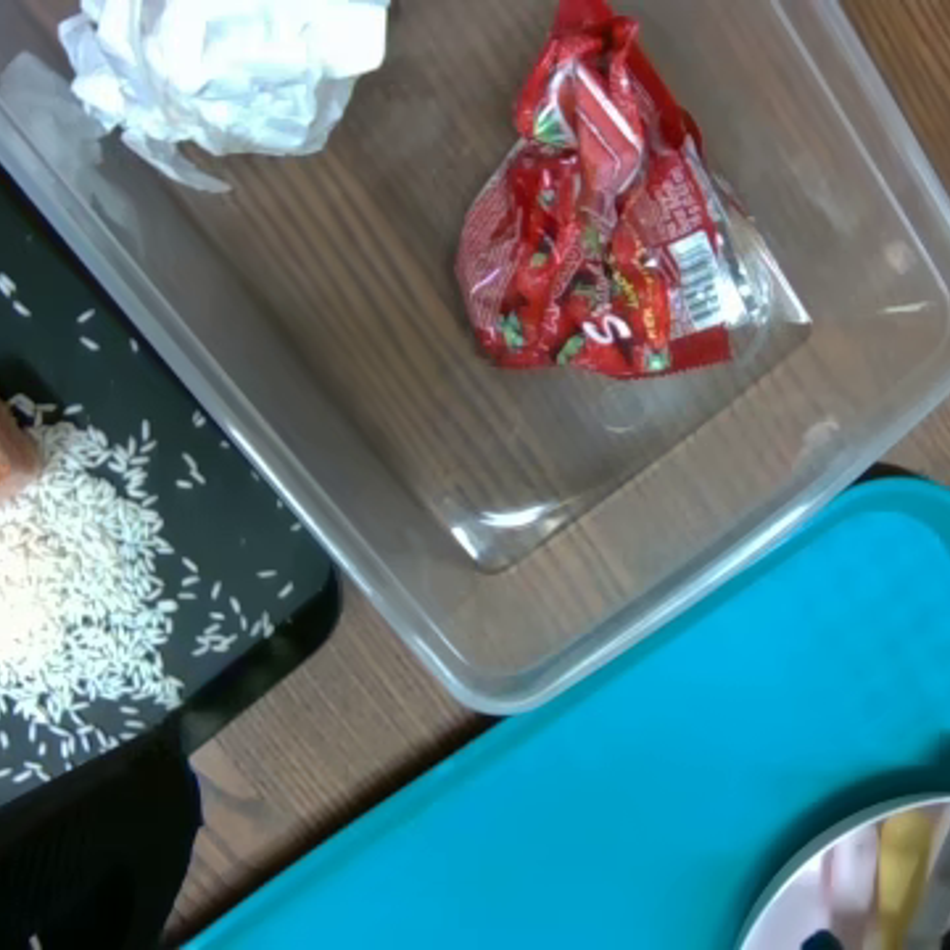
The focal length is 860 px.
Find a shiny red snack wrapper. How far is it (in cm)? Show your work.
Pixel: (597, 273)
Opposite edges: (471, 209), (709, 173)
Apparent size = sqrt((709 - 471)^2 + (209 - 173)^2) = 241 px
Physical size: about 8.3 cm
Distance = focal length * physical size / apparent size = 860 * 8.3 / 241 = 29.6 cm
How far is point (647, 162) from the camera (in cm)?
28.1
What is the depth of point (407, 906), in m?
0.330
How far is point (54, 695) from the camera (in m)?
0.298
